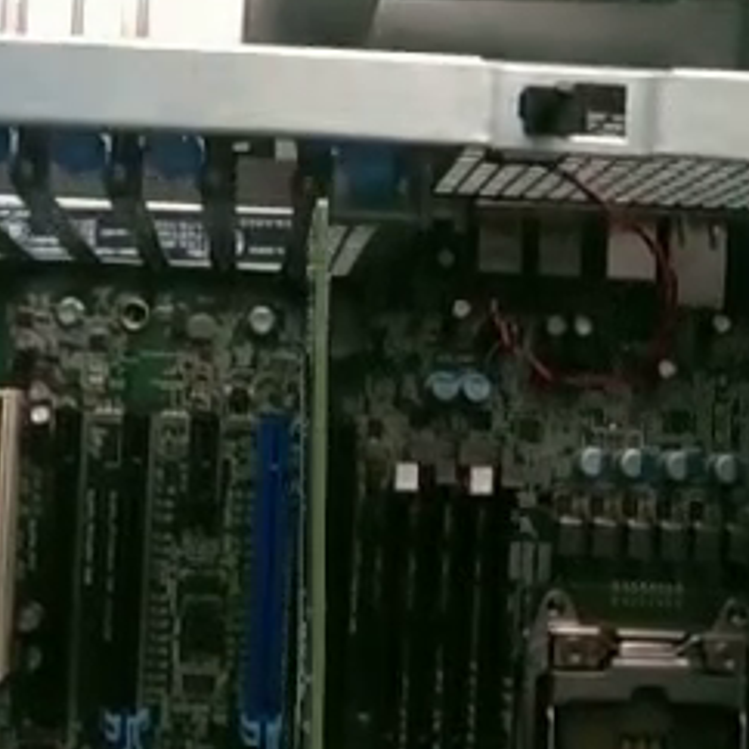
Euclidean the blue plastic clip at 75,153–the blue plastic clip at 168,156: 0.8 inches
